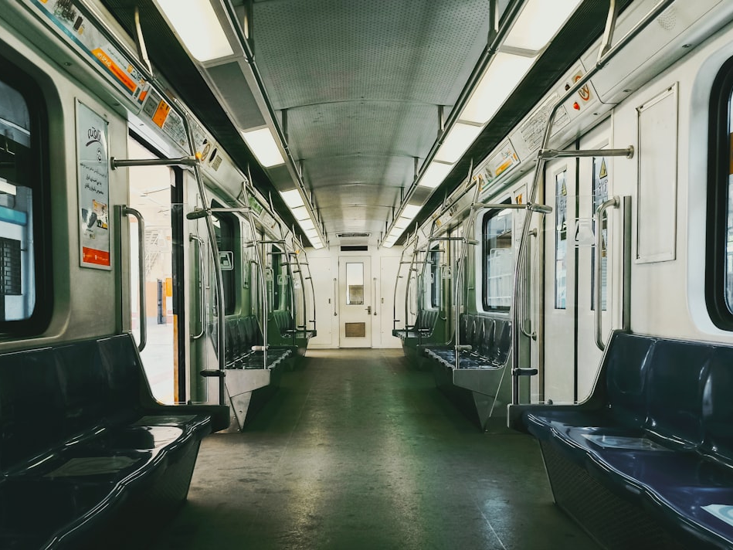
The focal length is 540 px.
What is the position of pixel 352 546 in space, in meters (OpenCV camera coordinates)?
(-0.06, 1.19, 2.35)

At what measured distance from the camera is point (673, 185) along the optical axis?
2.57 m

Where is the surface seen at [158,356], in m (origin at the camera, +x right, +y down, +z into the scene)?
(-4.81, 1.89, 12.41)

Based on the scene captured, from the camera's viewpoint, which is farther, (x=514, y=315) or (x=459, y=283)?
(x=459, y=283)

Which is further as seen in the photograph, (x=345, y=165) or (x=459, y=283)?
(x=345, y=165)

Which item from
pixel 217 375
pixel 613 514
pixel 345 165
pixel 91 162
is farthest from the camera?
pixel 345 165

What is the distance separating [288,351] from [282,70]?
4602 millimetres

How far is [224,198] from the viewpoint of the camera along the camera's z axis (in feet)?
18.0

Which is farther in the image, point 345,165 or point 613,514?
point 345,165

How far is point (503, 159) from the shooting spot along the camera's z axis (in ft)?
15.3

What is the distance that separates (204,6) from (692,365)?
2.58 meters

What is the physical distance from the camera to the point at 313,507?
9.21 feet

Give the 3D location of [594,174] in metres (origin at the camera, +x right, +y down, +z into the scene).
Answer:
(1.53, -0.67, 3.59)

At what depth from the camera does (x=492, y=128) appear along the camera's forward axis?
486cm

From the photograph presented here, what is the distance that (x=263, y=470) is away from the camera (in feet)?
11.4

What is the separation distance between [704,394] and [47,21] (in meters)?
3.02

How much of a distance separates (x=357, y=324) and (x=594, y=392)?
996cm

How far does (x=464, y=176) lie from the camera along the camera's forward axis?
641 centimetres

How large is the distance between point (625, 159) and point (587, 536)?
1.99 metres

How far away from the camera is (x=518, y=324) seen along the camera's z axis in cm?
351

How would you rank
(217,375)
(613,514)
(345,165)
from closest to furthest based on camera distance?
(613,514), (217,375), (345,165)

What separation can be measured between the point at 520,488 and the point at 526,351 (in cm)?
143

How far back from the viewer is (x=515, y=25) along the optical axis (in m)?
2.46
